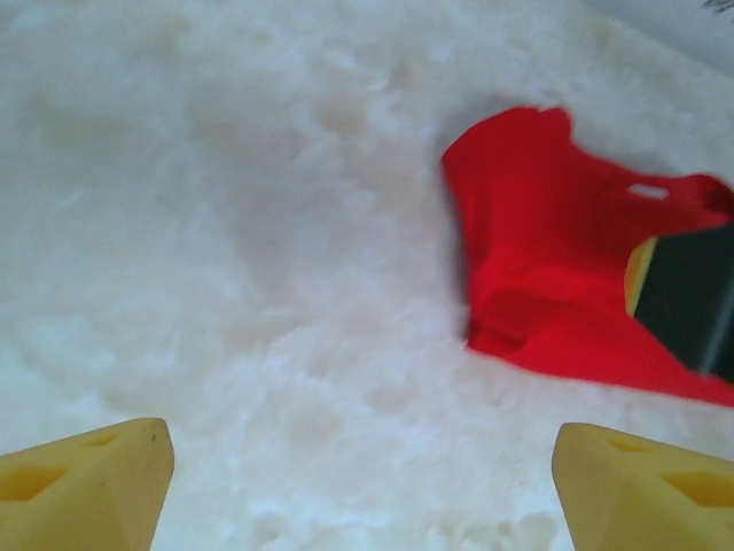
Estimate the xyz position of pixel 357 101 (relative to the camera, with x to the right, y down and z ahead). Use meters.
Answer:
(-0.001, -0.115, 0.293)

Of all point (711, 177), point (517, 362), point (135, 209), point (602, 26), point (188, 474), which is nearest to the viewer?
point (188, 474)

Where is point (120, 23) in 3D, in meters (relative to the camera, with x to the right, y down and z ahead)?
(-0.138, -0.147, 0.257)

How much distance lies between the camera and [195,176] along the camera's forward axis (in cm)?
24.8

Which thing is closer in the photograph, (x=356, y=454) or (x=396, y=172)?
(x=356, y=454)

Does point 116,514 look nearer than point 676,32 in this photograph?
Yes

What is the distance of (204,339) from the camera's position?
0.229m

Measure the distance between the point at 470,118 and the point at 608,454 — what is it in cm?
28.3

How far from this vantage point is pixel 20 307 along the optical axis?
20.8 cm

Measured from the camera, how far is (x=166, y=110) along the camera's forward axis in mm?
253

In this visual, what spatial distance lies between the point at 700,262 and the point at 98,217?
26.9cm

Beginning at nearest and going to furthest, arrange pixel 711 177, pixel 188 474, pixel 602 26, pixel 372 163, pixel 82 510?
pixel 82 510
pixel 188 474
pixel 372 163
pixel 711 177
pixel 602 26

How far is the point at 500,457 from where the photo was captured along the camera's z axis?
0.857 feet

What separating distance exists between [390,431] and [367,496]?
3.5cm

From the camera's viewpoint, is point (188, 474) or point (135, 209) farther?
point (135, 209)

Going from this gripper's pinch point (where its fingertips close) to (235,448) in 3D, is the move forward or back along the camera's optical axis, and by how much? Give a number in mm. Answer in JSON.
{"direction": "forward", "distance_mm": 127}

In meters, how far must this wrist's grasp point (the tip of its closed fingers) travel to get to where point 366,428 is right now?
0.155

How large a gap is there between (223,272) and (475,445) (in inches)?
6.76

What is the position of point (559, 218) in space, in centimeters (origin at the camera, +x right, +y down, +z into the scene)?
(11.6, -3.5, 26.1)

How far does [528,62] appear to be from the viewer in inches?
13.76

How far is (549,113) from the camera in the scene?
0.278 meters

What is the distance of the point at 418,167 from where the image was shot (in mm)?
294

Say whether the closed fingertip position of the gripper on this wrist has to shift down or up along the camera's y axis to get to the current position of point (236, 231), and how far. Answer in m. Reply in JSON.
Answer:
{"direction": "up", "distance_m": 0.061}

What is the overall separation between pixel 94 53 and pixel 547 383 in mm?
330

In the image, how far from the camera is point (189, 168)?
24.9cm

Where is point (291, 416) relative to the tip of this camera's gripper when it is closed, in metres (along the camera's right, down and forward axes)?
(-0.036, 0.036, 0.138)

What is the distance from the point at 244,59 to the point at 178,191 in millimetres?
97
